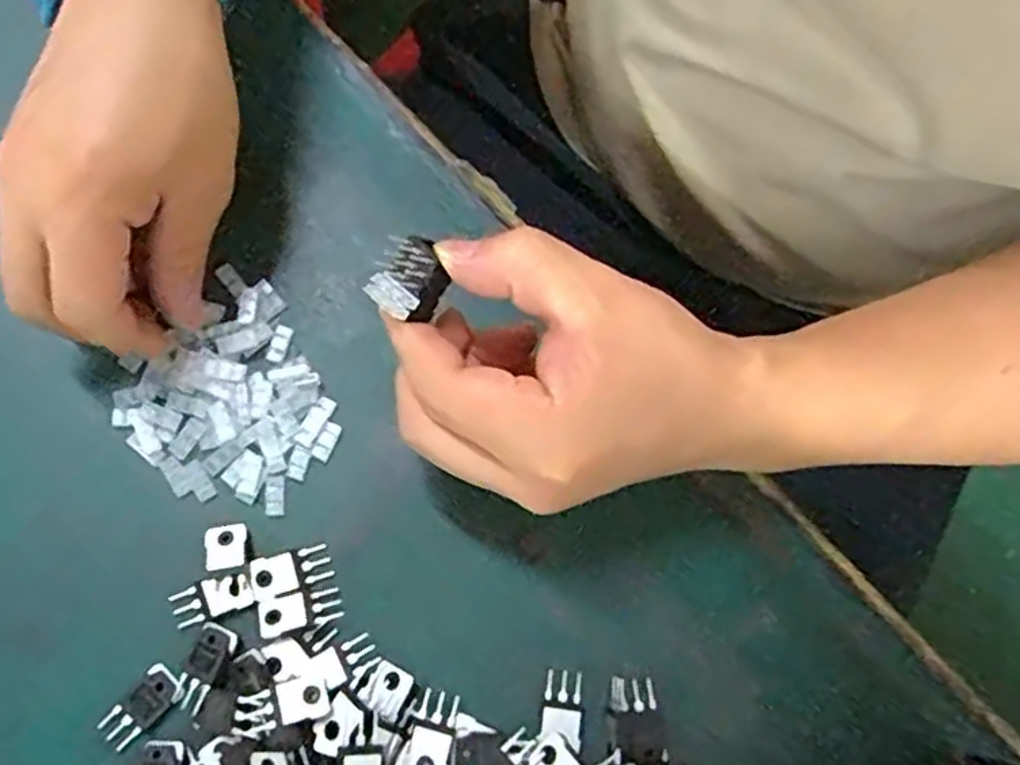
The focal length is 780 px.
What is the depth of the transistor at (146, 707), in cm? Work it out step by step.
Endpoints: (185, 674), (114, 748)
True size ~ 3.8 cm
Size in the image = sqrt((185 - 114)**2 + (748 - 674)**2) = 103 px
Depth = focal length * true size / size in the image = 780 * 3.8 / 103 = 28.8 cm
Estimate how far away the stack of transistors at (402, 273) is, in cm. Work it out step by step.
Endpoints: (431, 239), (390, 317)
True size ~ 2.9 cm
Size in the image = sqrt((431 - 390)**2 + (317 - 239)**2) = 88 px
Depth = focal length * true size / size in the image = 780 * 2.9 / 88 = 25.7 cm
